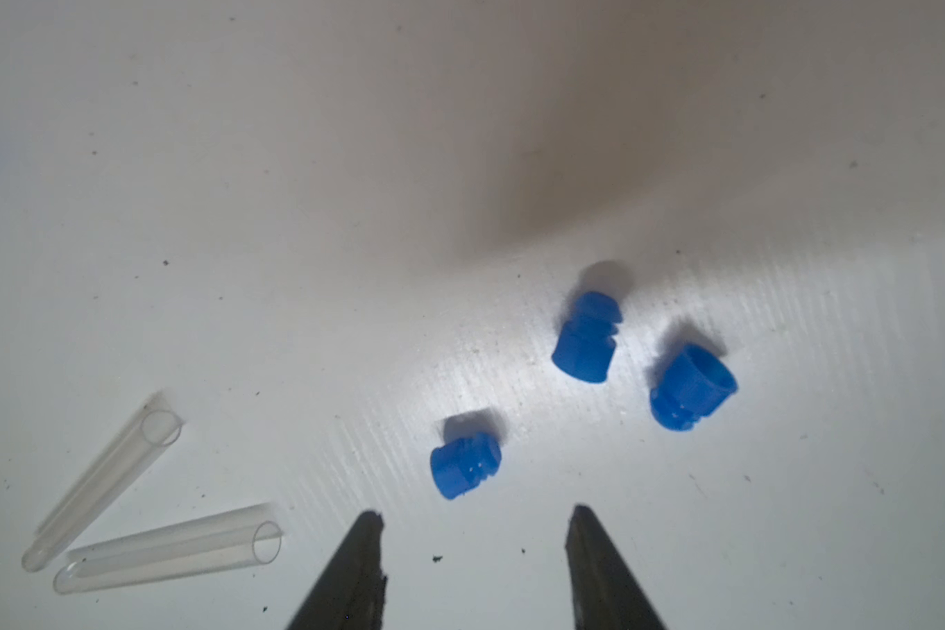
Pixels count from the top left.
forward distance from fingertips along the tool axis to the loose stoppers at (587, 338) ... 46 mm.
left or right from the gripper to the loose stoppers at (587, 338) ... Right.
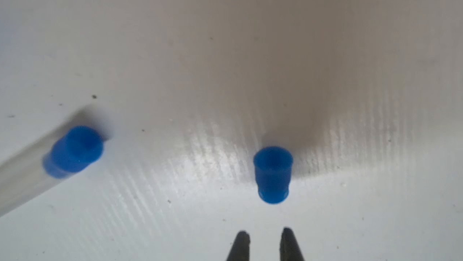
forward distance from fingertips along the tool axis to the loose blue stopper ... 22 mm.
